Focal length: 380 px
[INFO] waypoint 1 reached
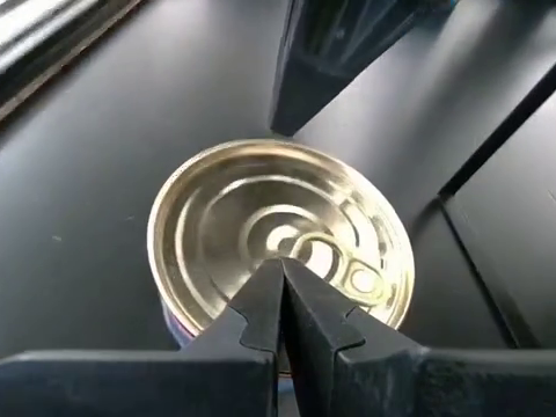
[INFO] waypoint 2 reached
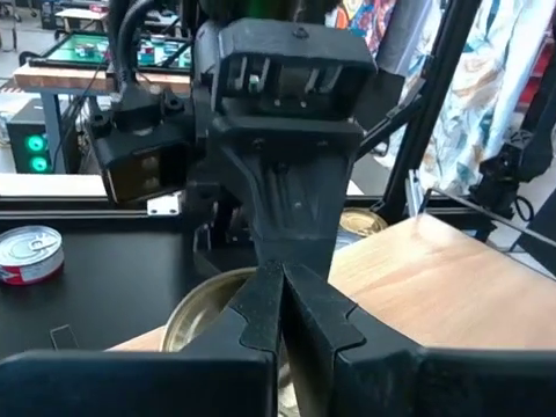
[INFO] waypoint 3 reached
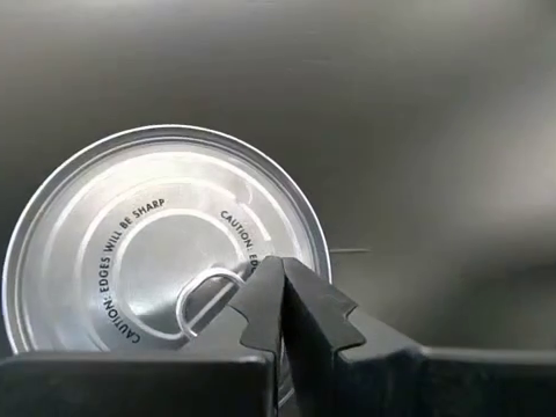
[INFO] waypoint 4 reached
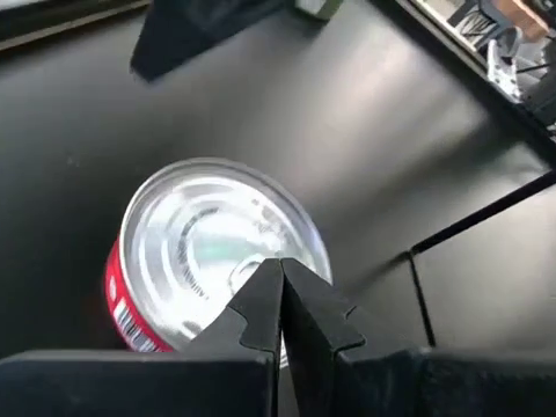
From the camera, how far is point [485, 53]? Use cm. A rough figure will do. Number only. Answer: 57
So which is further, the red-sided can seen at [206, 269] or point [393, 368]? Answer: red-sided can seen at [206, 269]
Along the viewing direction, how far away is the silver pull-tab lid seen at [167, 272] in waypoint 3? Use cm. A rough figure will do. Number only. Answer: 12
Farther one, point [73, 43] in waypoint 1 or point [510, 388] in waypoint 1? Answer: point [73, 43] in waypoint 1
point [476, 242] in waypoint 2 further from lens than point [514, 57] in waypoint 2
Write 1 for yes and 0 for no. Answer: 0
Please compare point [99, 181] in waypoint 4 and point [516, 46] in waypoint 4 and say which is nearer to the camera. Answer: point [99, 181] in waypoint 4
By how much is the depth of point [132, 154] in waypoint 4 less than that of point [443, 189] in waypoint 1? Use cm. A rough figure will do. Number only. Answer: 4
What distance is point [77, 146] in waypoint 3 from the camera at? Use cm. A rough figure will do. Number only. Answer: 12
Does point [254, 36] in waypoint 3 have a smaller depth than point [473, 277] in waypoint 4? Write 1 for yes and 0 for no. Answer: 1
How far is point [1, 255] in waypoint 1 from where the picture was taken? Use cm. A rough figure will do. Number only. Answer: 14
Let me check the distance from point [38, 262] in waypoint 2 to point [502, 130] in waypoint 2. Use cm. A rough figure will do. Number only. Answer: 258
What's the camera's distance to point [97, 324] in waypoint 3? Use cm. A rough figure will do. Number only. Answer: 11
